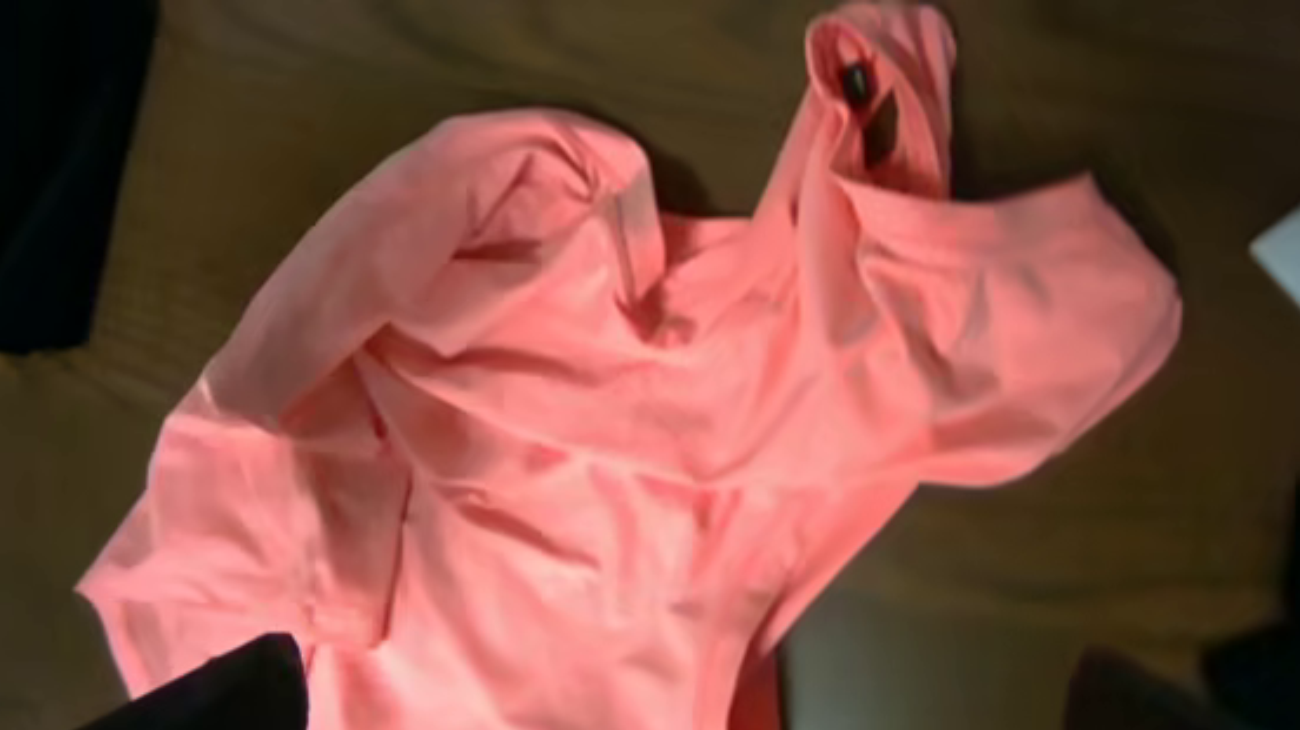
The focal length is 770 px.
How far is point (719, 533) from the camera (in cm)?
33.7
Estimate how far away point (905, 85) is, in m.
0.321
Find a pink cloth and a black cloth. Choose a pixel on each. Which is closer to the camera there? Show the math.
Pink cloth: at (564, 415), depth: about 36.2 cm
Black cloth: at (45, 57), depth: about 43.5 cm
Compare the depths: 36.2 < 43.5
Answer: pink cloth
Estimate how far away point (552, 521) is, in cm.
36.0
